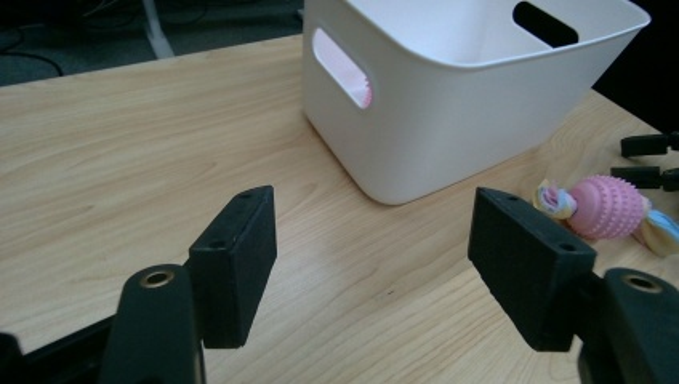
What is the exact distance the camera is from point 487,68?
0.647 feet

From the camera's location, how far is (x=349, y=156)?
0.29m

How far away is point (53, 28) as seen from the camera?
1442 mm

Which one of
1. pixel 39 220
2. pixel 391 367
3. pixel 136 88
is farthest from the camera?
pixel 136 88

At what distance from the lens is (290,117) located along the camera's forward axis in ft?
1.20

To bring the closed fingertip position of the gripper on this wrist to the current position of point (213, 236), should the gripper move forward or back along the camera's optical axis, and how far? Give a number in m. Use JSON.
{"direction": "back", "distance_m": 0.039}

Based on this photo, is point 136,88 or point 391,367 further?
point 136,88

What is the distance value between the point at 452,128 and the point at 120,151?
27.8 centimetres

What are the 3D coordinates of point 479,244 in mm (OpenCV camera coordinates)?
(39, 14, 97)

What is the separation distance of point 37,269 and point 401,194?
0.27 metres

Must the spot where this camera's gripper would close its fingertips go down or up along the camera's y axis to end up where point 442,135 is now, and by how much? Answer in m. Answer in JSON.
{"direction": "up", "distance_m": 0.046}

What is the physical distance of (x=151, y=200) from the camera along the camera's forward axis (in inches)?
10.96

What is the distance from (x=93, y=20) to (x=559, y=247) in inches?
78.90

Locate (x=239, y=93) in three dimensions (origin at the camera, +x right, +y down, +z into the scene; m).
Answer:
(-0.109, -0.107, 0.377)

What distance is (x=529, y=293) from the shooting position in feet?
0.25

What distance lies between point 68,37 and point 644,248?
1920 mm

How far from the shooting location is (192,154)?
0.32 metres

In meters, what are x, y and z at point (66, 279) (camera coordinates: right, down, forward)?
(-0.184, 0.058, 0.232)

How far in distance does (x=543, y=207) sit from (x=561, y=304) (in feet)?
0.83

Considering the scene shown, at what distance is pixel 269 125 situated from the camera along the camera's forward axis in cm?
35.2

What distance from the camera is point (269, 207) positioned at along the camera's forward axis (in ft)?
0.31

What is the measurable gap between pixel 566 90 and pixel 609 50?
39mm

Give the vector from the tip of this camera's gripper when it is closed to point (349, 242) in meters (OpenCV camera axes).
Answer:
(-0.001, 0.033, 0.170)

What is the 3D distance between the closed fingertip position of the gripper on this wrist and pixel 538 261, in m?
0.05

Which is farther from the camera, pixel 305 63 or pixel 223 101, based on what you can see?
pixel 223 101

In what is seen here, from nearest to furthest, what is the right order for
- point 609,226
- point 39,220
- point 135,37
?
point 39,220 → point 609,226 → point 135,37

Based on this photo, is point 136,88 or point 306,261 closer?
point 306,261
